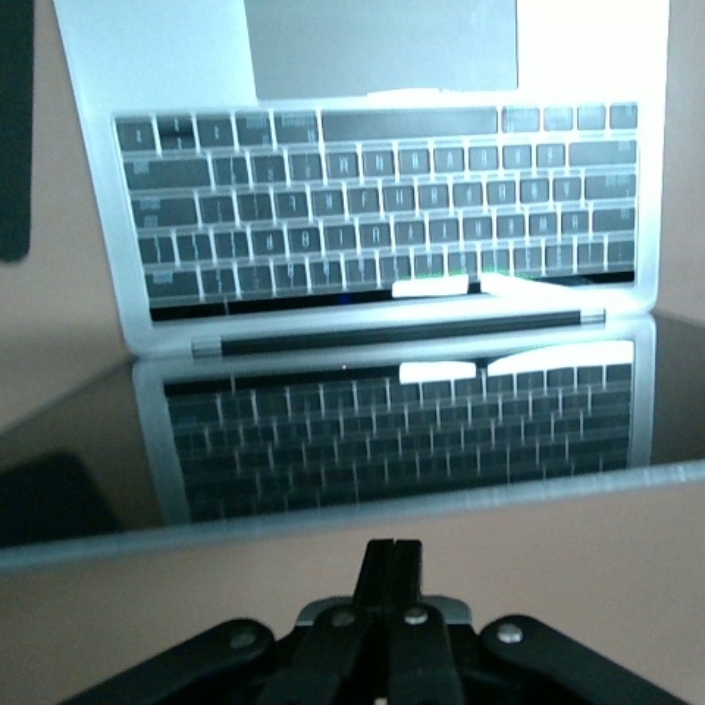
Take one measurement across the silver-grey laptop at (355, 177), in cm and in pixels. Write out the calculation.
Actual size: about 30.1 cm
Endpoints: (93, 177), (660, 177)
Apparent size = 660 - 93 = 567 px
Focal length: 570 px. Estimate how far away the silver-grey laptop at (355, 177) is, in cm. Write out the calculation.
Distance = focal length * actual size / apparent size = 570 * 30.1 / 567 = 30.3 cm
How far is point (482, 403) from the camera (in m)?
0.267
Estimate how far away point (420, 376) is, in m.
0.291
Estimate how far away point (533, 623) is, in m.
0.113
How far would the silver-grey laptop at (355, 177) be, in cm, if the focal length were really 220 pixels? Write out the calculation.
Distance = focal length * actual size / apparent size = 220 * 30.1 / 567 = 11.7 cm
